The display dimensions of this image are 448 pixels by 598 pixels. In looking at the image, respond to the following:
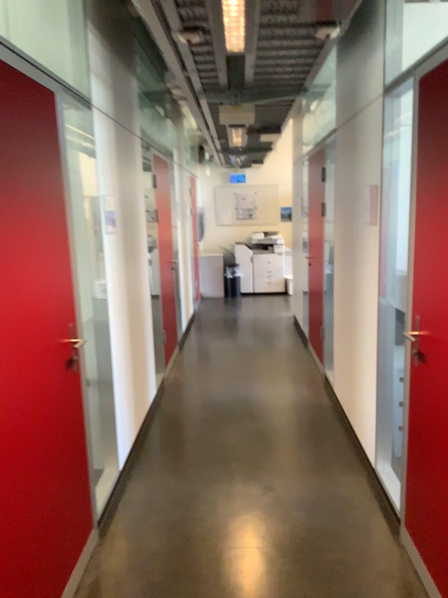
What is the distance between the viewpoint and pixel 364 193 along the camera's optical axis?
3285 millimetres

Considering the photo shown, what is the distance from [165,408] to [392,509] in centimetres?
194

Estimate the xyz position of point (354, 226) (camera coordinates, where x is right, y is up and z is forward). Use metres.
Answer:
(0.96, 0.48, 3.60)

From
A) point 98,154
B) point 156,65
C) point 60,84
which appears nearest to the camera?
point 60,84

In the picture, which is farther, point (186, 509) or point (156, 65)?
point (156, 65)

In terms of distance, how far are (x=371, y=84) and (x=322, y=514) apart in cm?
245

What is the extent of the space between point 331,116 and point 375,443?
2.69 m

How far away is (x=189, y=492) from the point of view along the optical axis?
9.29ft

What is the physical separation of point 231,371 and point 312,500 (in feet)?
7.50

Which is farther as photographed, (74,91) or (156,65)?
(156,65)

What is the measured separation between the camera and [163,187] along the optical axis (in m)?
3.98

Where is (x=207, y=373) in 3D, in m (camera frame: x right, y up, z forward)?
(-0.15, -0.80, 4.83)

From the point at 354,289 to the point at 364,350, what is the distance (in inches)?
22.2

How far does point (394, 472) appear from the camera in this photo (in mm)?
2709

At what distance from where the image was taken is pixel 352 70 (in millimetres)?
3428

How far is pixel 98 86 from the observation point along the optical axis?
3057 mm

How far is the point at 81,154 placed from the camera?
2.20 metres

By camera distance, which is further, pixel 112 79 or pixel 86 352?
pixel 112 79

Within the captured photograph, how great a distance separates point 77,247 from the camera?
2145 mm

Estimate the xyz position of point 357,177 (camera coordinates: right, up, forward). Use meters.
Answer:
(0.92, 0.79, 3.40)

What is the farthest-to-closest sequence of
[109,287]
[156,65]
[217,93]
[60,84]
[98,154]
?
[156,65] > [217,93] > [109,287] > [98,154] > [60,84]

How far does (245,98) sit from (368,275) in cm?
142

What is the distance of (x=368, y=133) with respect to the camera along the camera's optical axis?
121 inches
